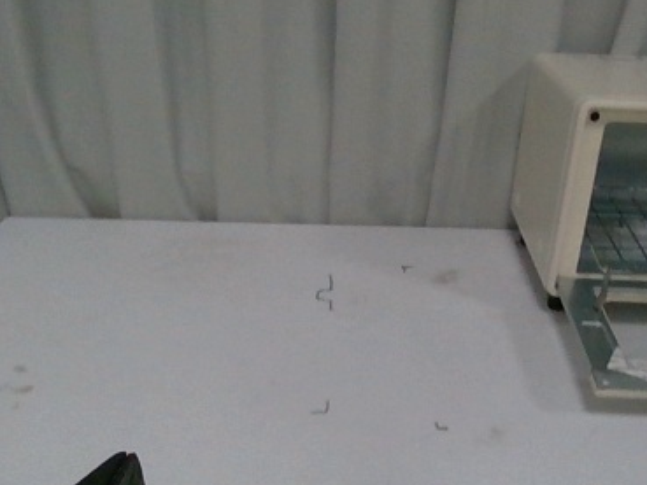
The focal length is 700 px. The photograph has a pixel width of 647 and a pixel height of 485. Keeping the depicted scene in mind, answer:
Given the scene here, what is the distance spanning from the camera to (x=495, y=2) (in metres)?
0.67

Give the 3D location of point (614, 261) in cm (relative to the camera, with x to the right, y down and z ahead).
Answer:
(27.1, 1.8, 64.1)

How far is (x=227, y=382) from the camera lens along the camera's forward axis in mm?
538

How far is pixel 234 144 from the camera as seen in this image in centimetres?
75.7

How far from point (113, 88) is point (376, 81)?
0.27 metres

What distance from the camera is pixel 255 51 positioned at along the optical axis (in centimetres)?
71.6

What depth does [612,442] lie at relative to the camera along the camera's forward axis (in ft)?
1.55

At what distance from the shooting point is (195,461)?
46.0 centimetres

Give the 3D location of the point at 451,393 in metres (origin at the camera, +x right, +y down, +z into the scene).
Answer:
(0.098, 0.115, 0.523)

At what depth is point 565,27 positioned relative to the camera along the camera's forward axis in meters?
0.69

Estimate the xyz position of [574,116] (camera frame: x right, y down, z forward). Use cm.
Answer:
(20.0, -10.0, 56.1)

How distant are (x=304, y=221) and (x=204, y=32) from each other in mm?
221

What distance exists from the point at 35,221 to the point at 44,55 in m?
0.20

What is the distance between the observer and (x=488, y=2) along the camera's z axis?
0.67 meters

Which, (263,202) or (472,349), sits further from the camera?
(263,202)

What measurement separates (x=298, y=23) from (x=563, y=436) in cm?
45.9

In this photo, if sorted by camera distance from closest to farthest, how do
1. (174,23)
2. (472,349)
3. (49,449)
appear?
(49,449), (472,349), (174,23)

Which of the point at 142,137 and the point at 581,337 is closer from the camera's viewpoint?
the point at 581,337

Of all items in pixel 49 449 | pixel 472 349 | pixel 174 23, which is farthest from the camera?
pixel 174 23

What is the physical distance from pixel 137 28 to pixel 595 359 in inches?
20.54

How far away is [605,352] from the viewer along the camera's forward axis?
19.51 inches

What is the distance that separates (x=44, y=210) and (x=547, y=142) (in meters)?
0.55

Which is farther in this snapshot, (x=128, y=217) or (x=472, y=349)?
(x=128, y=217)
